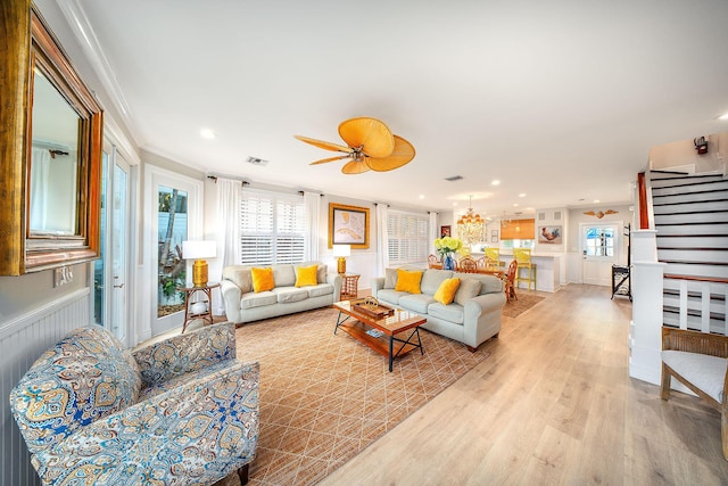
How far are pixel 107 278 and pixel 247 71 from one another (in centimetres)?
242

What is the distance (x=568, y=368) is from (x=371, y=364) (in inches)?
81.7

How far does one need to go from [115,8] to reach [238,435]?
234cm

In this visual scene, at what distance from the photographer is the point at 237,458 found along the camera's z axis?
1.23 metres

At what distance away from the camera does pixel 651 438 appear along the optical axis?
162 cm

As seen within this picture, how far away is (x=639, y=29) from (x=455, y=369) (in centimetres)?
282

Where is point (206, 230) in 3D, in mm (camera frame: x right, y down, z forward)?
(-2743, -218, 4164)

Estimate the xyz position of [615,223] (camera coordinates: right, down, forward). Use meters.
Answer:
(7.21, -0.55, 6.84)

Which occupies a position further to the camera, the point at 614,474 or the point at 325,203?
the point at 325,203

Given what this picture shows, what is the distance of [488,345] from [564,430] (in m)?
1.37

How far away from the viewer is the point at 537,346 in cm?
303

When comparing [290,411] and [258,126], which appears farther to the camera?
[258,126]

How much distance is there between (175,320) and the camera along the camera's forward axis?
3.68 m

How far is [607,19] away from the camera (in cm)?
130

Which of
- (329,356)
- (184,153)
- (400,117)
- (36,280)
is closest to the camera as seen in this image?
(36,280)

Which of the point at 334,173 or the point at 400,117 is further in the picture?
the point at 334,173

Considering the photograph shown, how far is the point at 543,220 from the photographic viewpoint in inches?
306

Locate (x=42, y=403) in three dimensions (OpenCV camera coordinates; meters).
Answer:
(-1.13, 0.56, 0.84)

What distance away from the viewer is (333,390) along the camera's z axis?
2.14 meters

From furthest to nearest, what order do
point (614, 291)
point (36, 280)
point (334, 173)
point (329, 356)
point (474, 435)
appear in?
point (614, 291) → point (334, 173) → point (329, 356) → point (474, 435) → point (36, 280)

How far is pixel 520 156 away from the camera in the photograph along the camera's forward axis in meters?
3.32

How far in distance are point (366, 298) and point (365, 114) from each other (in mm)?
2420

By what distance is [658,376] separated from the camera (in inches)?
86.7
